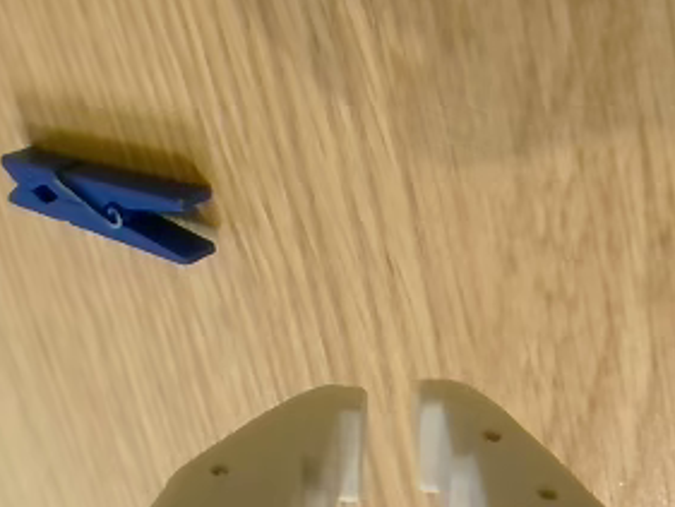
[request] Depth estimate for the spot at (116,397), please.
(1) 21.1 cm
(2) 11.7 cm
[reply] (1) 21.1 cm
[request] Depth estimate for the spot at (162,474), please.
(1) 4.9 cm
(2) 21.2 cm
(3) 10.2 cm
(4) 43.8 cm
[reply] (2) 21.2 cm
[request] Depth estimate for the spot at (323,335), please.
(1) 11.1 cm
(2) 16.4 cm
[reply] (2) 16.4 cm
